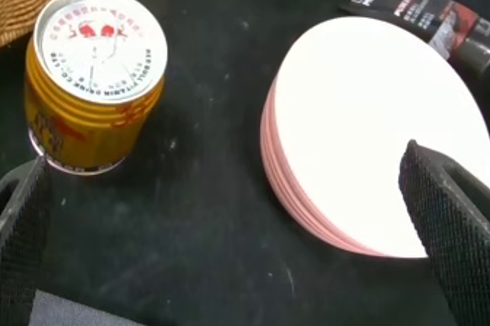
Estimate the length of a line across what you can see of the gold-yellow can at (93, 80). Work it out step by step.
True size ≈ 6.1 cm
Opposite edges: (27, 78), (162, 84)
Size in pixels = √((162 − 27)² + (84 − 78)²) = 135 px
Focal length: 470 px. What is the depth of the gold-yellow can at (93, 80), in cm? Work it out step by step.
Distance from the camera = focal length × true size / size in pixels = 470 × 6.1 / 135 = 21.2 cm
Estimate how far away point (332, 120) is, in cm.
27.1
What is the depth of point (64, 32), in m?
0.200
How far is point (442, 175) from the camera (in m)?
0.102
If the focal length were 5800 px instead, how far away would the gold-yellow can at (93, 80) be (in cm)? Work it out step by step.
Distance from the camera = focal length × true size / size in pixels = 5800 × 6.1 / 135 = 262.1 cm
